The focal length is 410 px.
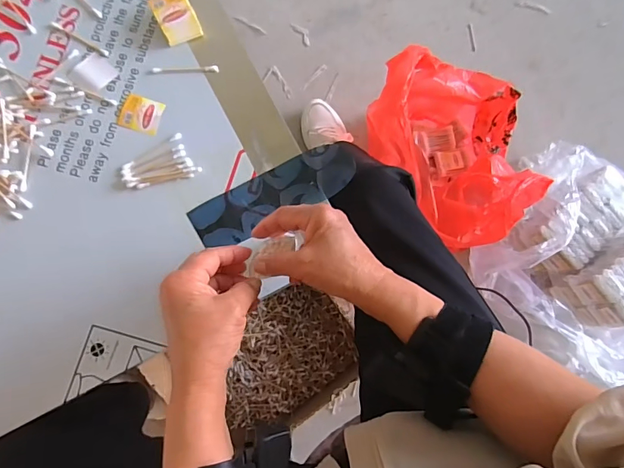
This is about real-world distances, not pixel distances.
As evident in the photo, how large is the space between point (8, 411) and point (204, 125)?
38.1 centimetres

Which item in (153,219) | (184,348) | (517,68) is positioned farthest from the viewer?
(517,68)

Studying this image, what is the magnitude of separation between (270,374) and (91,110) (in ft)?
1.85

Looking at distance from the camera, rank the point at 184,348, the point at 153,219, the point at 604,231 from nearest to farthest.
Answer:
the point at 184,348, the point at 153,219, the point at 604,231

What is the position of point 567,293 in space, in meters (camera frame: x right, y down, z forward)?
(0.520, 0.122, 0.783)

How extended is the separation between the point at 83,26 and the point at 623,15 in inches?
46.37

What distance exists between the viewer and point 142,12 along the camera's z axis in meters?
0.51

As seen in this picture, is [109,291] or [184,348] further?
[109,291]

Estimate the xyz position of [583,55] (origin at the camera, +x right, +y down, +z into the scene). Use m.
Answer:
(0.662, -0.432, 0.960)

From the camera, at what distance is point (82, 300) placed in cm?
47.8

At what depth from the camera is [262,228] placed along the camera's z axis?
38.6 centimetres

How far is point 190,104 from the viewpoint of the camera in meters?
0.49

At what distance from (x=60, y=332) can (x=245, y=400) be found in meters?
0.45

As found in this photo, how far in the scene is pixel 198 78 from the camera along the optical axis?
1.623 feet

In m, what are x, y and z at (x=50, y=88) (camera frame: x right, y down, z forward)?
(-0.290, -0.161, 0.490)

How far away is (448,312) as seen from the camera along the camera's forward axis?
12.33 inches

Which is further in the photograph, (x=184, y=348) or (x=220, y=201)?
(x=220, y=201)

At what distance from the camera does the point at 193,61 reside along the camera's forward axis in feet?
1.63

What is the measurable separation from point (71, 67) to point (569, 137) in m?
0.97

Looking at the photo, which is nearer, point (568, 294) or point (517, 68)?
point (568, 294)

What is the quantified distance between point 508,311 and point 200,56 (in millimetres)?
616

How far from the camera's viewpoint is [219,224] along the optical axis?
471 mm

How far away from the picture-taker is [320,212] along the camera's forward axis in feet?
1.14
